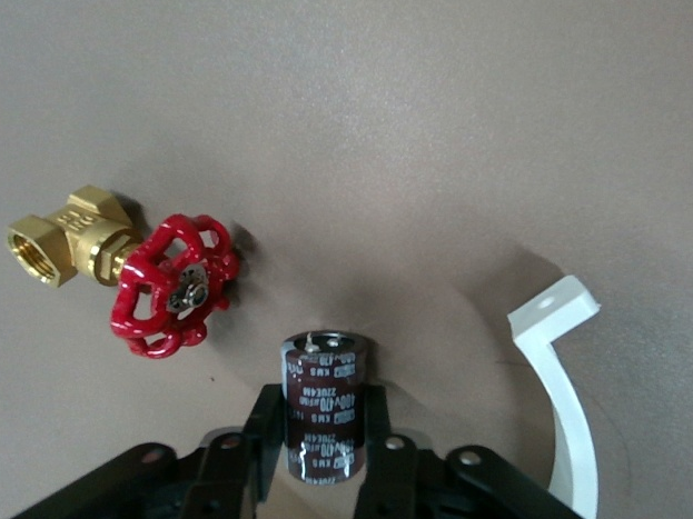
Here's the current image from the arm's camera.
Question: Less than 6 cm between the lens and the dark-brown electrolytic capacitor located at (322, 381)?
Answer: no

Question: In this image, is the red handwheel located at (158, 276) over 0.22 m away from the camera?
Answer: no

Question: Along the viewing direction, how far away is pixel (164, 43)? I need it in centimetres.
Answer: around 16.5 cm

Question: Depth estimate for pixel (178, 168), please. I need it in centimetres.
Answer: around 17.1 cm

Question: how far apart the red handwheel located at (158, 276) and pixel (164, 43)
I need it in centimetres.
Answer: around 9.6 cm

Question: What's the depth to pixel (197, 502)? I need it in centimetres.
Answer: around 8.7 cm

